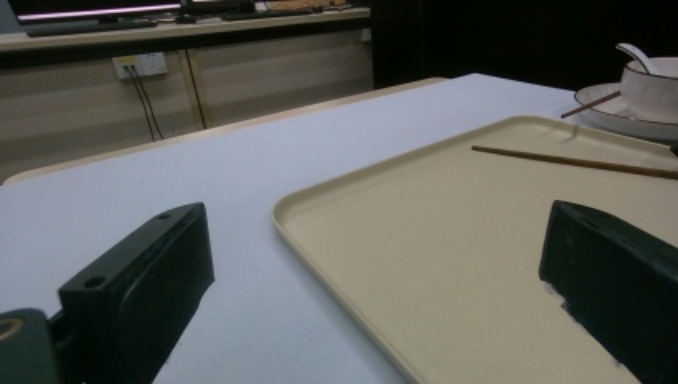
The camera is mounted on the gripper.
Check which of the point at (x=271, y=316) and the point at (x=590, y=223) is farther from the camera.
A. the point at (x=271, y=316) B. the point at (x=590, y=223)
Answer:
A
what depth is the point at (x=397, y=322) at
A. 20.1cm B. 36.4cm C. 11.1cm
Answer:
A
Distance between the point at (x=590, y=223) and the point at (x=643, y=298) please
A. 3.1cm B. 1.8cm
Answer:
B
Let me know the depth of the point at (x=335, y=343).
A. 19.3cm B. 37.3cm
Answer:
A
